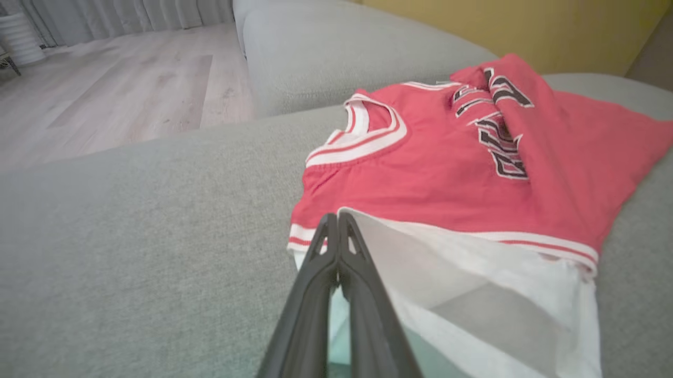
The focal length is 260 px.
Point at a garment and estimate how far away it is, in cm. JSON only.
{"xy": [473, 161], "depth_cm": 17.5}
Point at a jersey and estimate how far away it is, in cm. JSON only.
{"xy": [501, 159], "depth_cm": 18.7}
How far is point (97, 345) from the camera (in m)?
0.12
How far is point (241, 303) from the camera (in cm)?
12.8
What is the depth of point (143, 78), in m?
1.53
